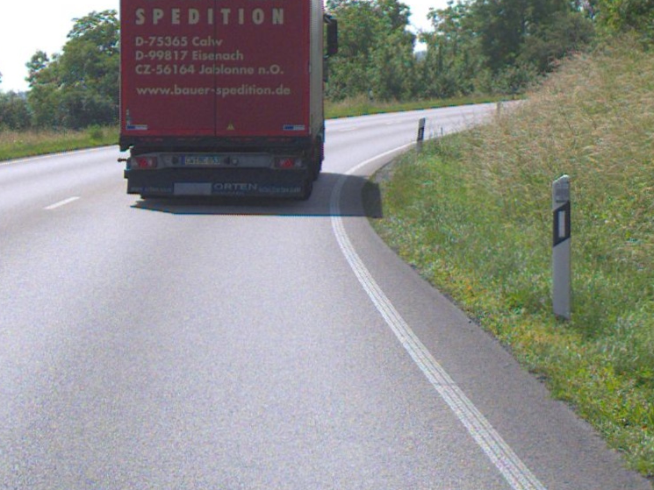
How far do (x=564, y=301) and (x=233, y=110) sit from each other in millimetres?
17543

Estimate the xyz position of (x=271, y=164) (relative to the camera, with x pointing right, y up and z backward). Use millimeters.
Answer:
(-724, 1042, -39229)

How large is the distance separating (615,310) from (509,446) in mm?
7751

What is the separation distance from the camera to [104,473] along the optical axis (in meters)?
12.0

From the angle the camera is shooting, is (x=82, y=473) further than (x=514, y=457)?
No

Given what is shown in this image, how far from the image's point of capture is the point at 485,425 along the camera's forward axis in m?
14.0

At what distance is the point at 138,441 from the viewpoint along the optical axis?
13234 millimetres

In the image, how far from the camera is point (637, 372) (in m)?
16.4

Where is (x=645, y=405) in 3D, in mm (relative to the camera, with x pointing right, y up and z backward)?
(1571, -785, -15031)

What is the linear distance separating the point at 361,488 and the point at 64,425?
243cm

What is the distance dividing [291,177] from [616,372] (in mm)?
22911

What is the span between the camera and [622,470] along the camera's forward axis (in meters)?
12.5

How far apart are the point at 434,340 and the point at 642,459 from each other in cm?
602

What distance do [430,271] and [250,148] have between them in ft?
55.2

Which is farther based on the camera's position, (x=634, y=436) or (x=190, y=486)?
(x=634, y=436)

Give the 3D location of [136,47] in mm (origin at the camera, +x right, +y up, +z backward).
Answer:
(-2451, 2530, -38705)

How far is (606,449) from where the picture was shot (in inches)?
518

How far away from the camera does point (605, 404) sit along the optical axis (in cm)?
1471

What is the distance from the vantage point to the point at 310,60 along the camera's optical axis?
128ft

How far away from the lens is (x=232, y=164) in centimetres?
3921
